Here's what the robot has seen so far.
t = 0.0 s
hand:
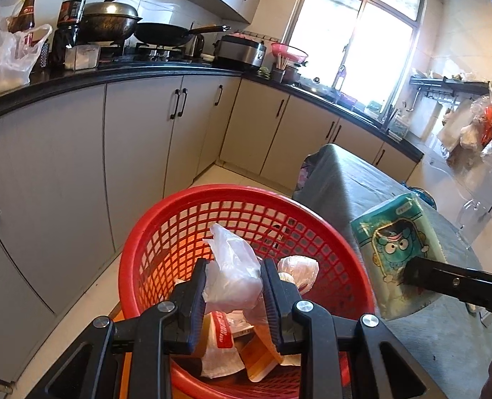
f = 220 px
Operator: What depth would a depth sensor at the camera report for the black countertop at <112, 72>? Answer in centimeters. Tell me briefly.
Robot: Somewhere near 41.0 cm.
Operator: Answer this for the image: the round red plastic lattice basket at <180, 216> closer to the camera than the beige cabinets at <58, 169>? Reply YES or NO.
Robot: YES
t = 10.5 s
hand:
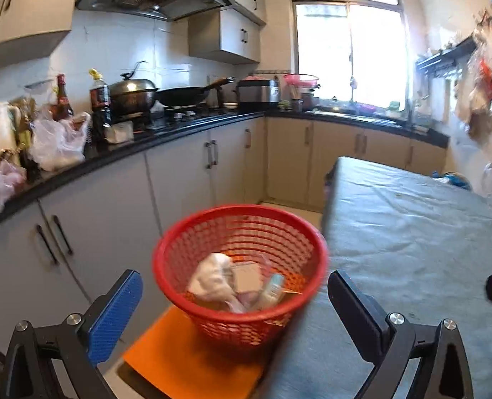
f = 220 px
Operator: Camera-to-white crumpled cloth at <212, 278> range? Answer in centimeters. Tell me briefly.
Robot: 23.9 cm from the camera.
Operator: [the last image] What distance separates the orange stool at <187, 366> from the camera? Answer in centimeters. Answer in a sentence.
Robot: I'd say 25.4 cm.
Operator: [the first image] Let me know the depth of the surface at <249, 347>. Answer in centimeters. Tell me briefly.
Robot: About 21.3 cm from the camera.
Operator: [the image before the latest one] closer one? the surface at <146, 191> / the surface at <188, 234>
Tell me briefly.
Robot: The surface at <188, 234>, I think.
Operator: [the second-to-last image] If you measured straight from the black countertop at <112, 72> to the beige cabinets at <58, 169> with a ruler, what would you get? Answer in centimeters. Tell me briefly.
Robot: ~27.9 cm
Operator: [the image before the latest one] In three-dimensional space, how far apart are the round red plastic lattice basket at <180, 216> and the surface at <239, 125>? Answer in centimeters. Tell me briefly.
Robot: 147.8 cm or so.
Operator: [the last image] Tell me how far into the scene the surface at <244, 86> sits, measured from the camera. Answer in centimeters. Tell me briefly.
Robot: About 154.9 cm from the camera.
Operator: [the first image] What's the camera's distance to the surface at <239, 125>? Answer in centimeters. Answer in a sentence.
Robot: That's 156.5 cm.
